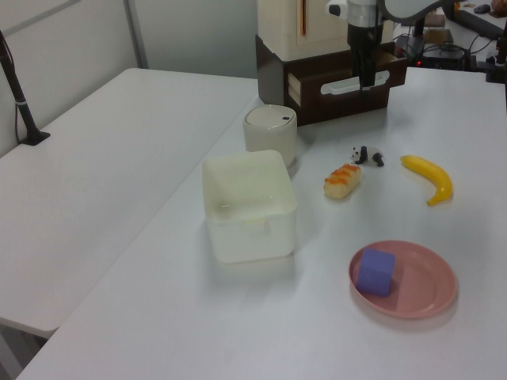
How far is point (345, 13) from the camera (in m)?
1.008
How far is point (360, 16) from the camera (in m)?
0.983
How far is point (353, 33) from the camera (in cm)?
102.6
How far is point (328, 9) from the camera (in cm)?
104.5
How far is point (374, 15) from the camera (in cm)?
97.7
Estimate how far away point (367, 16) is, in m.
0.978
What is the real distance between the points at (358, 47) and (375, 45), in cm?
3.5
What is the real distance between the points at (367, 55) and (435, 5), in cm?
22.2
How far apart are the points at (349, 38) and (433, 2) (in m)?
0.233
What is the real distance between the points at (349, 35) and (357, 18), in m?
0.054
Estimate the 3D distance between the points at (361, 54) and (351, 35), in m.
0.047
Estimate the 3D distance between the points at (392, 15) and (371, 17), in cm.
11.5
